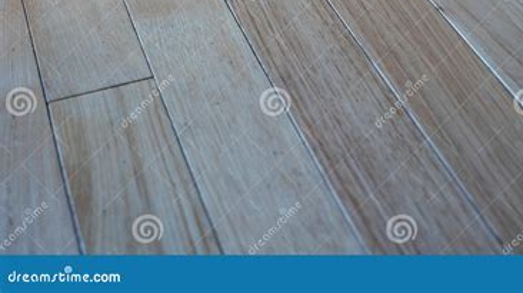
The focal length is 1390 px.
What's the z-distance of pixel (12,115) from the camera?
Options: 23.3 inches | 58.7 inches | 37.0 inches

37.0 inches

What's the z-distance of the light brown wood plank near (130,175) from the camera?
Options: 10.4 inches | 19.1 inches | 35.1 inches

35.1 inches

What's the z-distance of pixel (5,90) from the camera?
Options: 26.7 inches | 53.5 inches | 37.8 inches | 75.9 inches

37.8 inches

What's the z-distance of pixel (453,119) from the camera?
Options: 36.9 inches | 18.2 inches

36.9 inches

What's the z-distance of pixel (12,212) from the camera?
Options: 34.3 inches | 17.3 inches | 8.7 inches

34.3 inches

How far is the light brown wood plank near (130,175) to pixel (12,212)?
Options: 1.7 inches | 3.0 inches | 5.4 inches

3.0 inches

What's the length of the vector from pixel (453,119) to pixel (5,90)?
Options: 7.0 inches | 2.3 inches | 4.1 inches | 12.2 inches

12.2 inches

